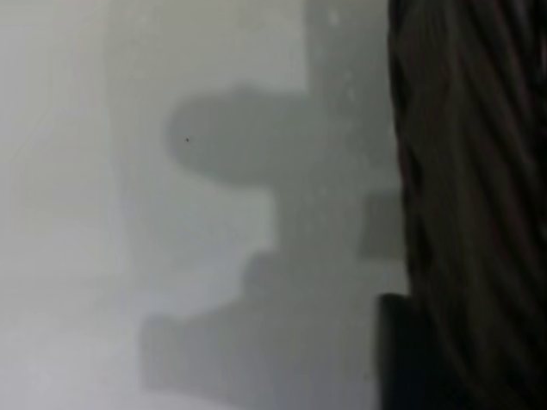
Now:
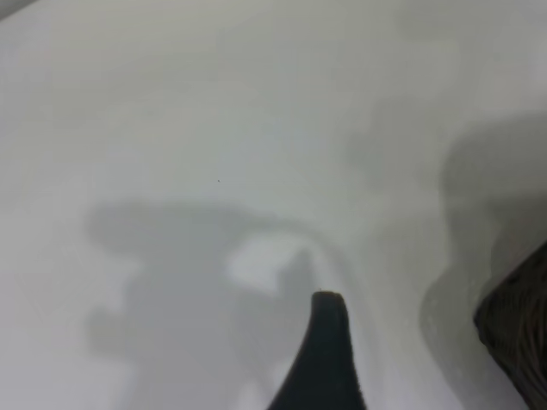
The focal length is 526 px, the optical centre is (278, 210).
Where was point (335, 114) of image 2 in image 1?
out of view
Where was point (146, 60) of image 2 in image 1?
out of view
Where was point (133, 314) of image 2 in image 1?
out of view
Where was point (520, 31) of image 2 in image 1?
out of view
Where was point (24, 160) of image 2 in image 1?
out of view
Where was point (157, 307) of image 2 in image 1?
out of view
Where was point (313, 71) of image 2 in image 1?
out of view
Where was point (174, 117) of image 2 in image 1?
out of view
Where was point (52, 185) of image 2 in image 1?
out of view
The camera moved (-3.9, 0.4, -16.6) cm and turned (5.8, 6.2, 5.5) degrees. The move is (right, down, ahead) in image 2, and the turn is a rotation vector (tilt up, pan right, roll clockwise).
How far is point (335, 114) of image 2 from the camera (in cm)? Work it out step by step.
Same point in image 1: out of view, so can't triangulate
Depth by eye ≈ 33.3 cm
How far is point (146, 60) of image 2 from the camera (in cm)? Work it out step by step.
Same point in image 1: out of view, so can't triangulate
Depth by eye ≈ 32.5 cm
